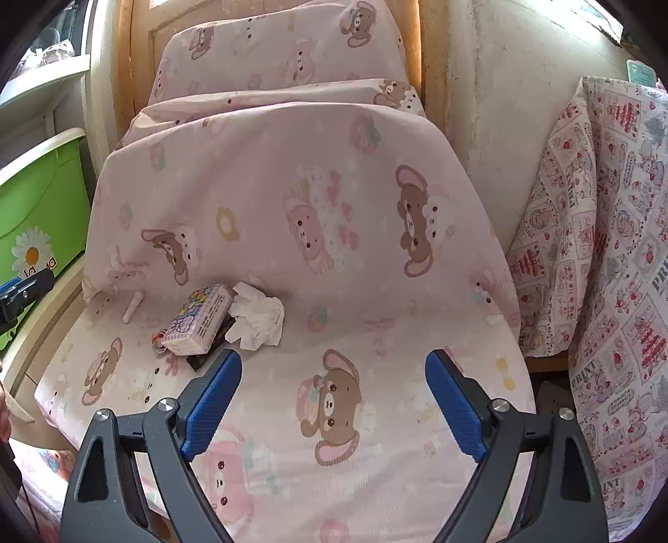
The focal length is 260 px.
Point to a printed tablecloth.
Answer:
(606, 258)

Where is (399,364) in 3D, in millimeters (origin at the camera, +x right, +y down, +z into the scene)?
(57, 71, 208)

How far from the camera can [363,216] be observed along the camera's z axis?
200 mm

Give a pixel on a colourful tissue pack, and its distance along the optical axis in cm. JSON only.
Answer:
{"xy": [197, 319], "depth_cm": 20.3}

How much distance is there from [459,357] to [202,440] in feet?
0.696

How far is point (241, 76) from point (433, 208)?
347mm

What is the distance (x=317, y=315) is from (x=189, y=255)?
0.156 m

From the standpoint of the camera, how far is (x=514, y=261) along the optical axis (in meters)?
0.328

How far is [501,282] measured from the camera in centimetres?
23.3

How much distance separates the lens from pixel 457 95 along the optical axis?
0.901ft

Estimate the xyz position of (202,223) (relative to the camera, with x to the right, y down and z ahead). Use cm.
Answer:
(-12.9, -5.7, 22.3)

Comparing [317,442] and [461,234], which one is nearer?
[317,442]

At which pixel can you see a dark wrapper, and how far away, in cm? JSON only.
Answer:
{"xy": [201, 359], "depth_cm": 20.8}

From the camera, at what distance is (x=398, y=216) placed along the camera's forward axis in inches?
7.89

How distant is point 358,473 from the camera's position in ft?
0.456

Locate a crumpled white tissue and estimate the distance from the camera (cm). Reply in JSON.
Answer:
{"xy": [256, 317], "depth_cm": 22.7}

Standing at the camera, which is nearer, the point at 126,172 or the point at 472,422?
the point at 472,422

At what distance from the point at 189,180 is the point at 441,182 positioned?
220mm

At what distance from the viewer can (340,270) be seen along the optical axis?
22.8 centimetres

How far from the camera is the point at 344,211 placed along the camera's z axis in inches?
7.91

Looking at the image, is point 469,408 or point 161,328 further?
point 161,328
